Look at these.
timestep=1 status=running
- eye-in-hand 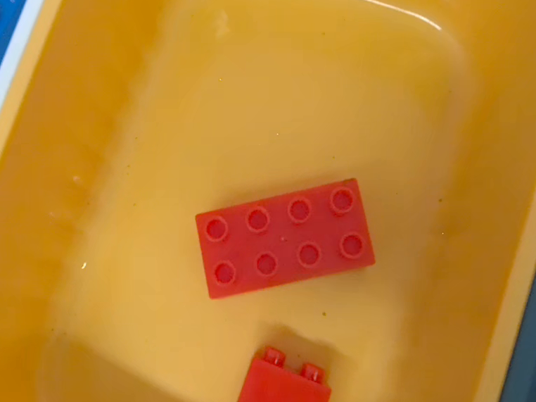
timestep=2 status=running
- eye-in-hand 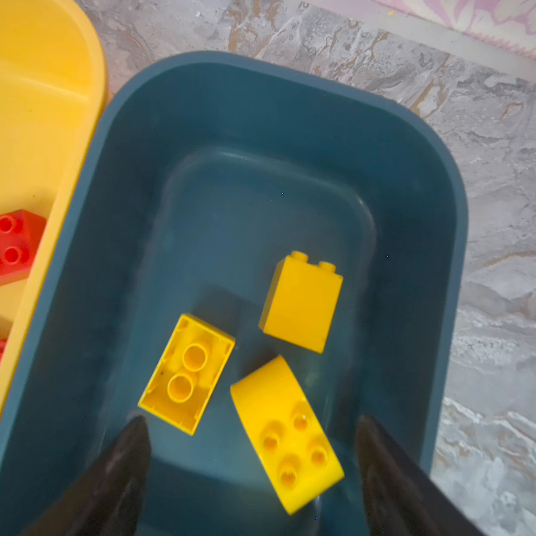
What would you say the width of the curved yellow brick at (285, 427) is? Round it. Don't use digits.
three centimetres

